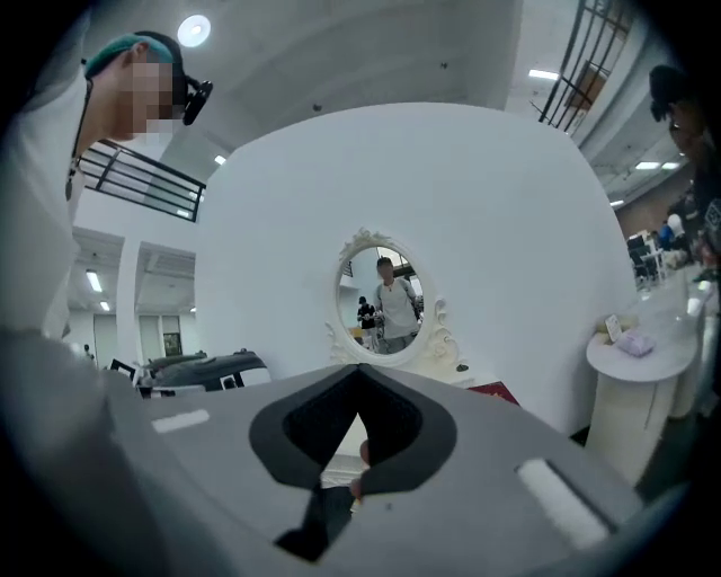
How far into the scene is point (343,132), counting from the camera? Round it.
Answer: 1.06 metres
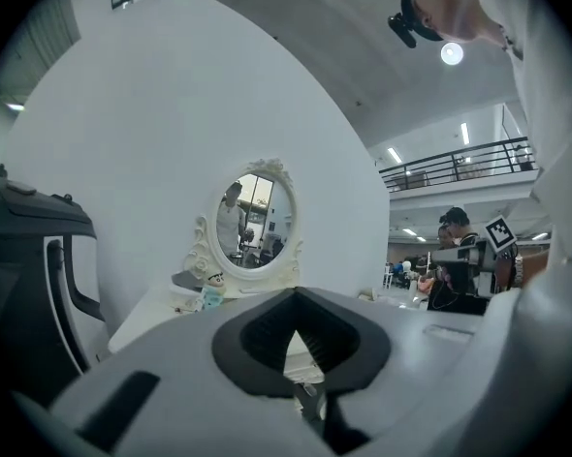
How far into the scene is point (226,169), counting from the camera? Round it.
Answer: 0.71 metres
